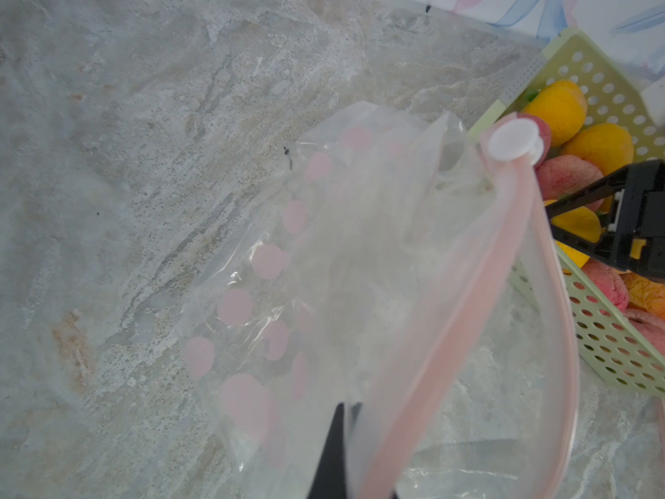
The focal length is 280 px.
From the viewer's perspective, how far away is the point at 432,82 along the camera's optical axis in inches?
13.18

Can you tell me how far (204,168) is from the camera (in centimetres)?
26.8

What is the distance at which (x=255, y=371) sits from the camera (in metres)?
0.234

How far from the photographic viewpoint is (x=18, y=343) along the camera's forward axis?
0.219 metres

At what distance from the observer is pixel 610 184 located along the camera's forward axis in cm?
18.9

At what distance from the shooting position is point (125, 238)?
0.803ft

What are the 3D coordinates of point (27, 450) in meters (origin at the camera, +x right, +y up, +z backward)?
(-0.204, -0.127, -0.205)

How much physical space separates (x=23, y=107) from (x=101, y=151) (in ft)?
0.224

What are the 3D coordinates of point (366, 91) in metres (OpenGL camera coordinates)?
(0.039, 0.164, -0.316)

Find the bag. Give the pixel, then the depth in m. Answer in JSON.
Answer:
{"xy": [348, 258], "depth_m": 0.265}

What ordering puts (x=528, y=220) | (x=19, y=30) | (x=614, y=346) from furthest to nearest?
1. (x=19, y=30)
2. (x=614, y=346)
3. (x=528, y=220)

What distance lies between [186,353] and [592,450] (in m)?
0.386

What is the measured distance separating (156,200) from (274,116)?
13.0cm

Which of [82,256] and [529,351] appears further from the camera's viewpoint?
[529,351]

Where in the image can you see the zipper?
(481, 276)

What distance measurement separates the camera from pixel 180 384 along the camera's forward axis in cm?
22.6

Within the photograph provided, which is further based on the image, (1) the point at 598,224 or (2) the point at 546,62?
(2) the point at 546,62

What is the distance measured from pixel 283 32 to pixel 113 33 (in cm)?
15.9

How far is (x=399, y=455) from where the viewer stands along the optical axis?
0.065 metres
